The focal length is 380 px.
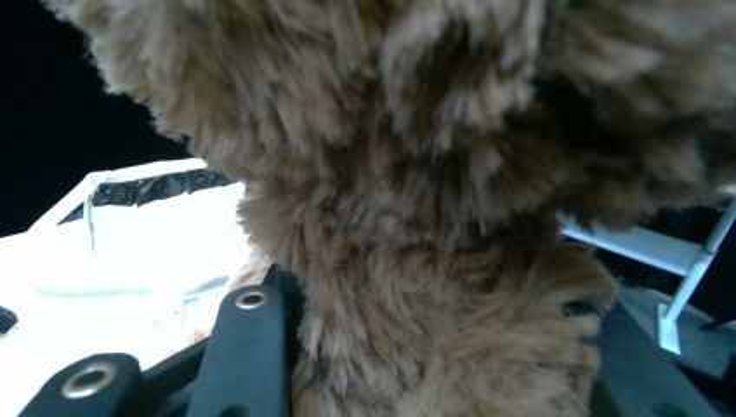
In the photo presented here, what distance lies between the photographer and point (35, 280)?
483mm

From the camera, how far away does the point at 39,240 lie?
0.56 m

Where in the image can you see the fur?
(417,174)

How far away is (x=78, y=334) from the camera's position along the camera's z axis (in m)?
0.42

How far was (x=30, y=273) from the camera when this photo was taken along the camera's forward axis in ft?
1.61

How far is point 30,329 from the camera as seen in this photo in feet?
1.36

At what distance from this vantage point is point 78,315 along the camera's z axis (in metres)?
0.44
